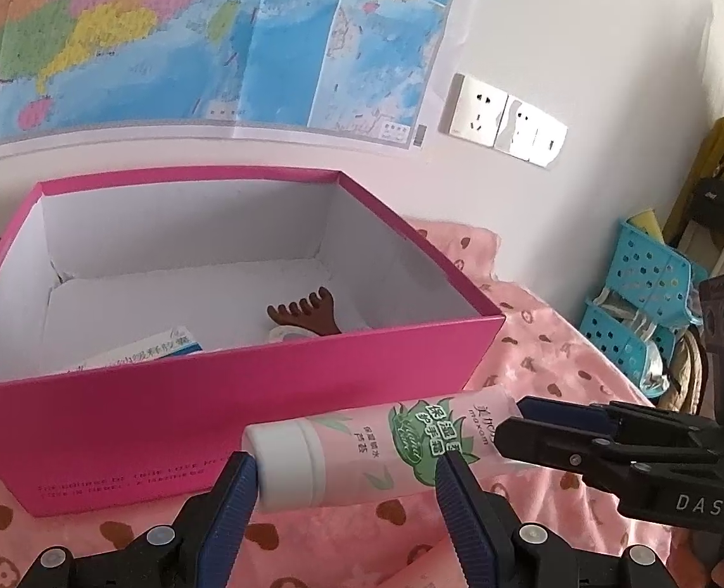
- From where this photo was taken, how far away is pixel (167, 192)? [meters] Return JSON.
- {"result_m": 0.307}
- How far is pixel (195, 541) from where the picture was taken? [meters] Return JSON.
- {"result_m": 0.061}
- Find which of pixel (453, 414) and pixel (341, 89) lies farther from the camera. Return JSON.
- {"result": "pixel (341, 89)"}
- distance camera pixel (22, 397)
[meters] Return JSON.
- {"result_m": 0.098}
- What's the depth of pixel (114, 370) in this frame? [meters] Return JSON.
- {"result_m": 0.116}
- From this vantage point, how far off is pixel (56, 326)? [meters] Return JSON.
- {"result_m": 0.244}
